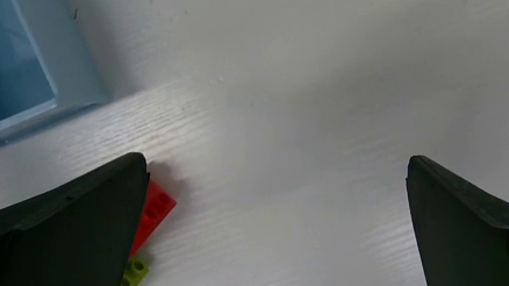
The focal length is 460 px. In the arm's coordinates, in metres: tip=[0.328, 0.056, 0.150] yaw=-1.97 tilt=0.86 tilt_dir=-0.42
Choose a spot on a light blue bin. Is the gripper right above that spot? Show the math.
Light blue bin: at (1, 66)
Where the gripper would land: (279, 134)
Gap right in the picture ≈ -0.167 m
Gap up in the picture ≈ 0.040 m
Picture right, in the arm's axes = (cos(yaw), sin(yaw)) = (cos(-1.97), sin(-1.97)) = (-0.389, -0.921)
Picture up, in the arm's axes = (-sin(yaw), cos(yaw)) = (0.921, -0.389)
Move = gap right · picture right + gap up · picture up = -0.167 · (-0.389, -0.921) + 0.040 · (0.921, -0.389) = (0.102, 0.138) m
Goal = tip + move = (0.328, 0.056) + (0.102, 0.138) = (0.430, 0.194) m
Length of the move = √(0.102² + 0.138²) = 0.172 m
Lined up (within 0.02 m)? 0.172 ≥ 0.02, so no
